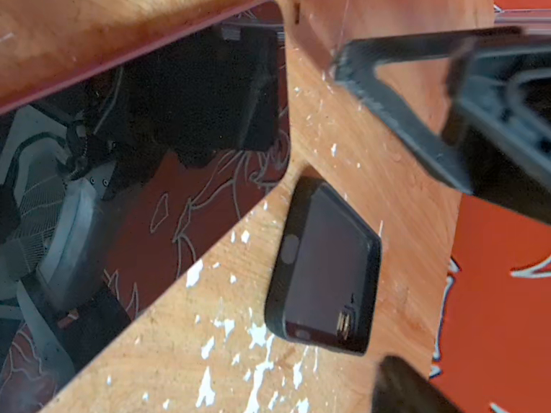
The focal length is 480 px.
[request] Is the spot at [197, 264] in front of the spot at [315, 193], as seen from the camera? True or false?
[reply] True.
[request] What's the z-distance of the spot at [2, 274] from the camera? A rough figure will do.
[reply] Close to 10 cm.
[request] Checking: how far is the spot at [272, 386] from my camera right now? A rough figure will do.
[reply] Approximately 27 cm.
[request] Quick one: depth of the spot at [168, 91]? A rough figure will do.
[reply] That's 14 cm.
